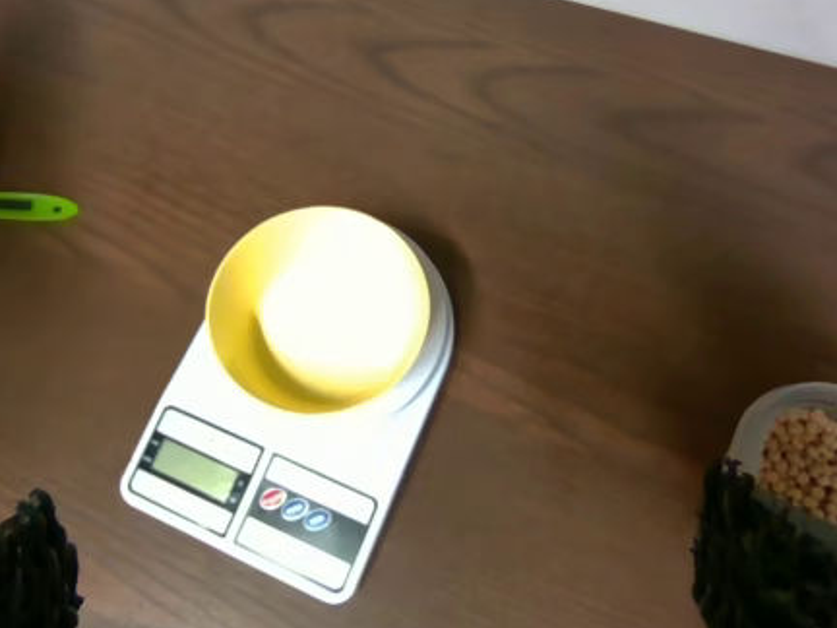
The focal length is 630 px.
> The white scale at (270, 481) within 27 inches of the fingers' ends?
Yes.
> How far ahead of the fingertips is the pale yellow bowl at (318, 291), measured along the gripper's pointing direction? Measure in inches.
Close to 11.0 inches.
